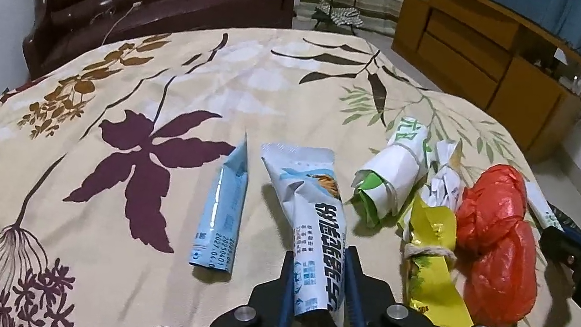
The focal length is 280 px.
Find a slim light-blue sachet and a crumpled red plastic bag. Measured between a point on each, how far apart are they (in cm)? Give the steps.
Slim light-blue sachet: at (220, 217), depth: about 13.3 cm
Crumpled red plastic bag: at (499, 244), depth: about 11.7 cm
Difference in the image plane: about 13.9 cm
Depth difference = 13.3 - 11.7 = 1.6 cm
Straight-line distance = sqrt(difference in the image plane^2 + depth difference^2) = sqrt(13.9^2 + 1.6^2) = 14.0 cm
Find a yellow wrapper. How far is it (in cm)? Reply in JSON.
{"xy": [435, 263], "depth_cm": 11.8}
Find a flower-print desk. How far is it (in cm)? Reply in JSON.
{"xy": [114, 317], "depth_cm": 9.8}
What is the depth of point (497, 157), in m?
0.212
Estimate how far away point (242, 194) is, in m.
0.151
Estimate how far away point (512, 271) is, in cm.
10.6
